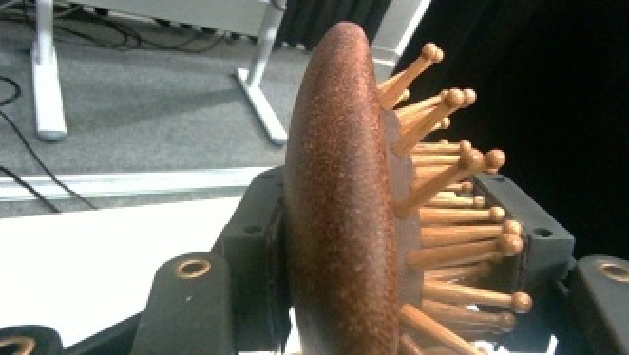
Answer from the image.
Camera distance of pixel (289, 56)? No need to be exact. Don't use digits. Two hundred twenty-three centimetres
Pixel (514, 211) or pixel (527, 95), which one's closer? Pixel (514, 211)
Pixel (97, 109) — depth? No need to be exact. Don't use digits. One hundred forty centimetres
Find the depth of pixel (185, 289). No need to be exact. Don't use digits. Seven centimetres
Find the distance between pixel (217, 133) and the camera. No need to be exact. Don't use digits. One hundred fifty-two centimetres
